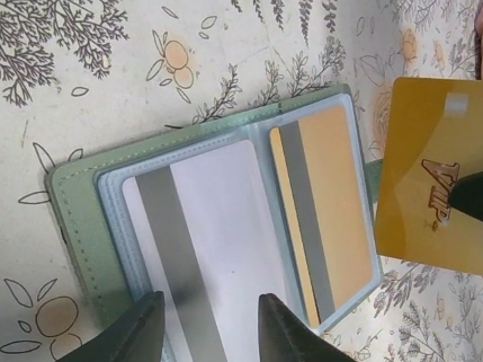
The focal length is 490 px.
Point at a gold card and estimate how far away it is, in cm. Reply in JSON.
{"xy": [459, 120], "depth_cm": 20.2}
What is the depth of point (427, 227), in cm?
22.3
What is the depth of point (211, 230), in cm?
16.3
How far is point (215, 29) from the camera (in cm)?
17.8
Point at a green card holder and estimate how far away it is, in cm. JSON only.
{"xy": [71, 179], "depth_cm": 13.8}
